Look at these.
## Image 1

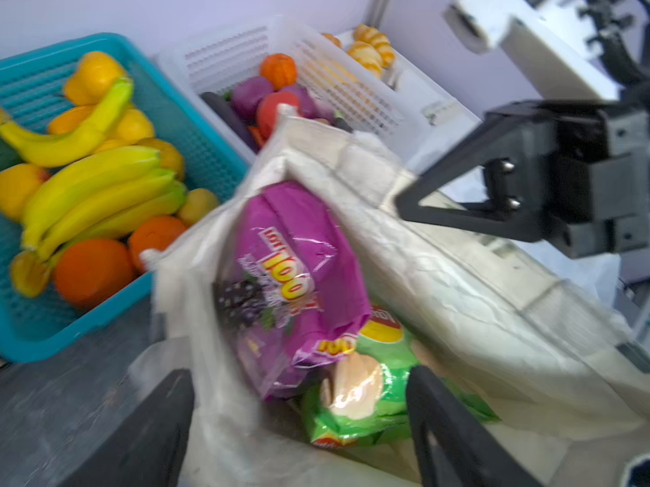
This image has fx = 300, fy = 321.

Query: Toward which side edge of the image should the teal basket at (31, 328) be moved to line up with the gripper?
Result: right
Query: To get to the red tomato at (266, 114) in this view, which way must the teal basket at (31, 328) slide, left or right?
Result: right
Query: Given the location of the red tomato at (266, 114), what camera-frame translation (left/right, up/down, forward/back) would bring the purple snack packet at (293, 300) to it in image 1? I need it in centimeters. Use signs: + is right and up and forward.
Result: (-3.7, 19.5, 18.3)
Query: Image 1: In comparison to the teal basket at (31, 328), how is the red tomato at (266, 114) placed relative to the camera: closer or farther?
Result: farther
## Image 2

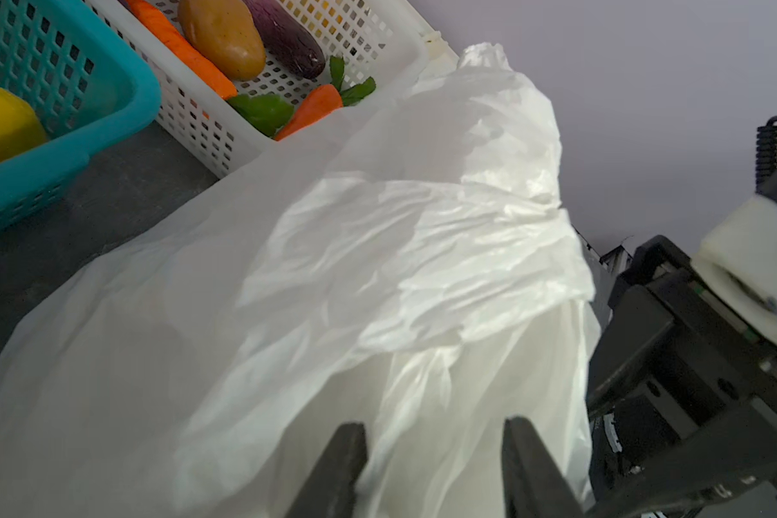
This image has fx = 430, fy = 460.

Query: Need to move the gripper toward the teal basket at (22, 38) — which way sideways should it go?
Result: left
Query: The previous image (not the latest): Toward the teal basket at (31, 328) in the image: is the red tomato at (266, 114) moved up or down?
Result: down
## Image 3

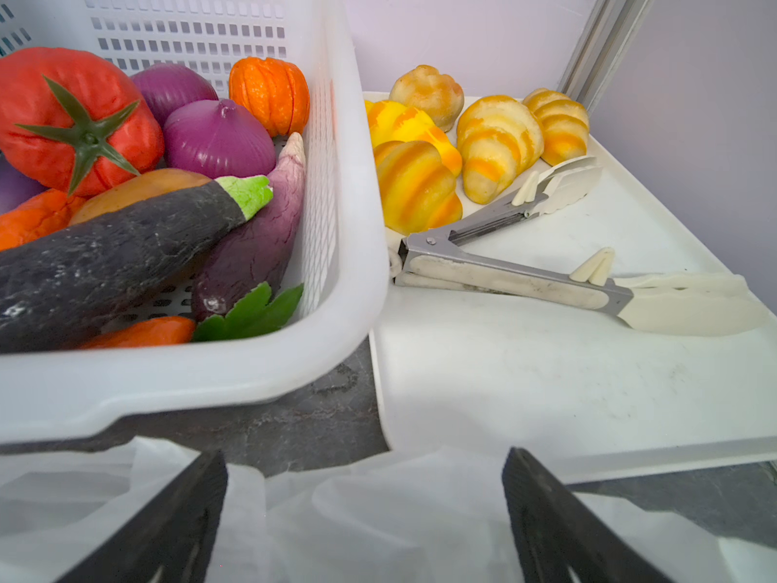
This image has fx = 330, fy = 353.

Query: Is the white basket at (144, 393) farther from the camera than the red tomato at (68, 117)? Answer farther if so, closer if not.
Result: closer
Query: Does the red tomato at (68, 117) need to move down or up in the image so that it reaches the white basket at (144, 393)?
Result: down
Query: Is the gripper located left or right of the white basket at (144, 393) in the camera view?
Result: right
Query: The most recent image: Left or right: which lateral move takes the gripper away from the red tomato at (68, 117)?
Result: right
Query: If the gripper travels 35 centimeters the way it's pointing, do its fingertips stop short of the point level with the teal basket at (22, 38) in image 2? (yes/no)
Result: no
